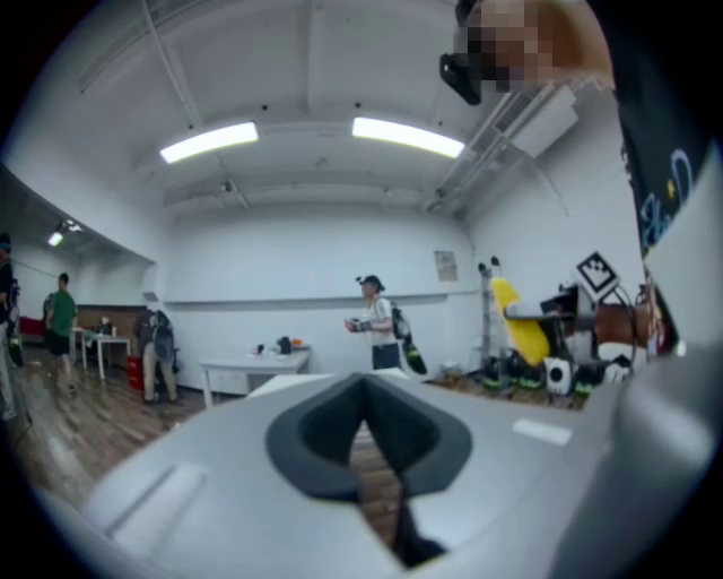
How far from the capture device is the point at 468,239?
3.055 metres

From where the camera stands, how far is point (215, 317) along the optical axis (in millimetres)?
2098

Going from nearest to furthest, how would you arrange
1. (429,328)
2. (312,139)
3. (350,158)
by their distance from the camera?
1. (312,139)
2. (350,158)
3. (429,328)

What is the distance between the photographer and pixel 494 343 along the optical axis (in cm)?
250.6

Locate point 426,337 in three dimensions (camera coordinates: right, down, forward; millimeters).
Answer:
(1009, 748, 2564)

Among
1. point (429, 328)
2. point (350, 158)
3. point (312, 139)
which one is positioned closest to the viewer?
point (312, 139)

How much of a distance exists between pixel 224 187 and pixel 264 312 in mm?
1817

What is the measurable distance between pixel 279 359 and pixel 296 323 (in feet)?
2.461

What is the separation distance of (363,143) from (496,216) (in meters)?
2.416

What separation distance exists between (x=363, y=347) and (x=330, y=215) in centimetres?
212.4

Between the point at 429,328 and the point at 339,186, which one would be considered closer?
the point at 339,186

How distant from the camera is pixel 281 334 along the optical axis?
225.4cm

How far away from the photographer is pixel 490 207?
240.9 cm

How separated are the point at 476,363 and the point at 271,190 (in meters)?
4.502

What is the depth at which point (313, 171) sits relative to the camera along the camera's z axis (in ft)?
7.199

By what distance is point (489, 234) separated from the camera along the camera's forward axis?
255.2cm

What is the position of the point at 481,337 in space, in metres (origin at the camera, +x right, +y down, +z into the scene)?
(2.112, 0.837, 2.620)

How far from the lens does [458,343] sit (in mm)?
2652

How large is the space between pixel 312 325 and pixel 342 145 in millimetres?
2507

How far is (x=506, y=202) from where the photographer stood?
6.773ft

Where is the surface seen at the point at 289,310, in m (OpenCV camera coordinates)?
(-1.053, 0.288, 2.338)

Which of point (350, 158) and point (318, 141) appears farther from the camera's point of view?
point (350, 158)

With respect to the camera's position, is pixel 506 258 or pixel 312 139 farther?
pixel 506 258
